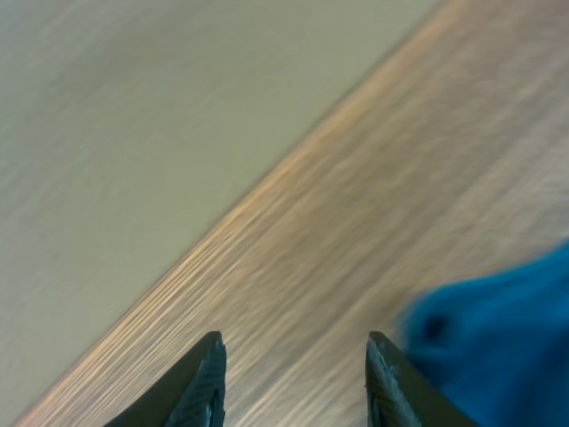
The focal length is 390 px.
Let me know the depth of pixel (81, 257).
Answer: Roughly 19 cm from the viewpoint.
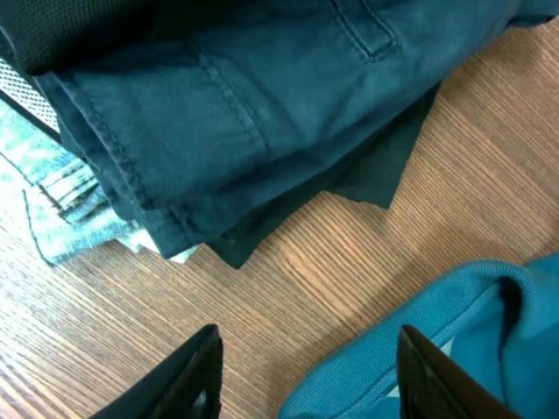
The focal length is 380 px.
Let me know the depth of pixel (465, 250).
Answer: Roughly 21 cm from the viewpoint.
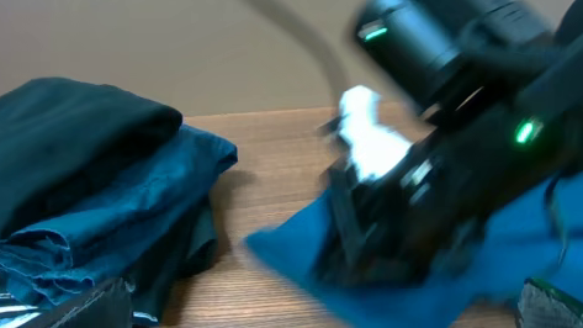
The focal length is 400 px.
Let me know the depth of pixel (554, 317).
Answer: Roughly 8 cm from the viewpoint.
